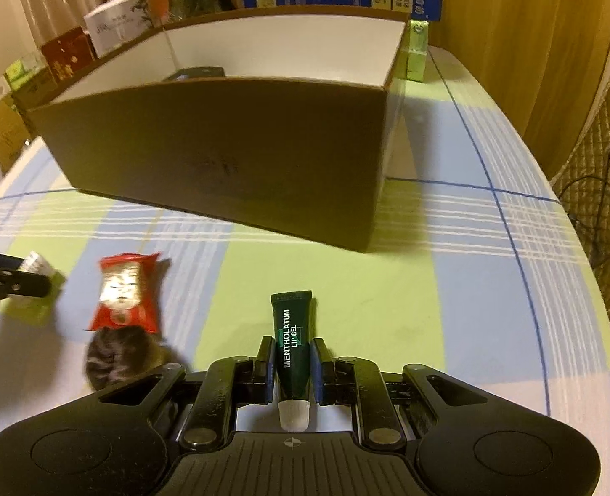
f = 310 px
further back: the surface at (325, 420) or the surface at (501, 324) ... the surface at (501, 324)
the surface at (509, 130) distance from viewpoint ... 31.8 centimetres
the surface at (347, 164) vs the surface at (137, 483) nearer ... the surface at (137, 483)
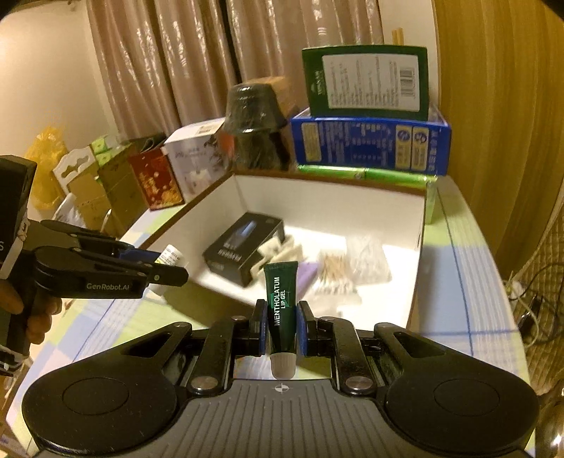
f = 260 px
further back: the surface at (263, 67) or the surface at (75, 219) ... the surface at (263, 67)
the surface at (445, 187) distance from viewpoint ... 52.8 centimetres
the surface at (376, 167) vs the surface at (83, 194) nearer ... the surface at (376, 167)
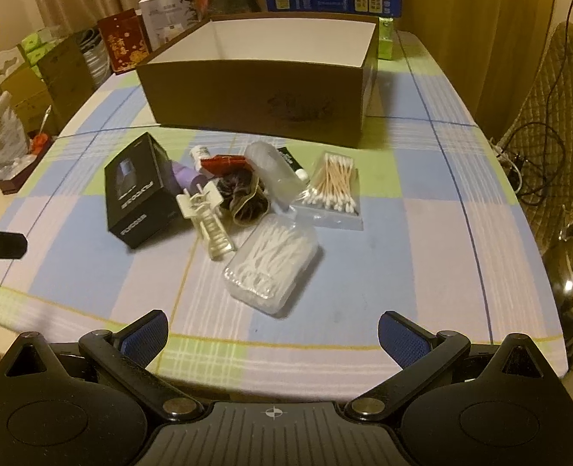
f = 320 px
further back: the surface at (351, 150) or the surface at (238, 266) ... the surface at (351, 150)
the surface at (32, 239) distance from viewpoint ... 36.3 centimetres
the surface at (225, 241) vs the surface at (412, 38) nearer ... the surface at (225, 241)
